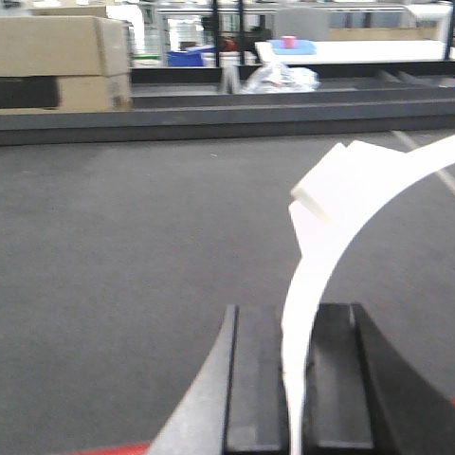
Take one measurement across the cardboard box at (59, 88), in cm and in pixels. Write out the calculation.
Actual size ≈ 8.2 cm
Opposite edges: (59, 76), (61, 111)
Size in the image = √((61 − 59)² + (111 − 76)²) = 35 px
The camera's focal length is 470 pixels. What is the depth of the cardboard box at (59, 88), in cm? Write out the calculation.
Depth = focal length × actual size ÷ size in the image = 470 × 8.2 ÷ 35 = 110.1 cm
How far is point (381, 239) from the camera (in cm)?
79.6
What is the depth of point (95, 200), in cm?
91.4
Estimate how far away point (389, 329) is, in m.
0.596
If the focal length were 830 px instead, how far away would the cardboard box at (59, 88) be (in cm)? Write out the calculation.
Depth = focal length × actual size ÷ size in the image = 830 × 8.2 ÷ 35 = 194.5 cm
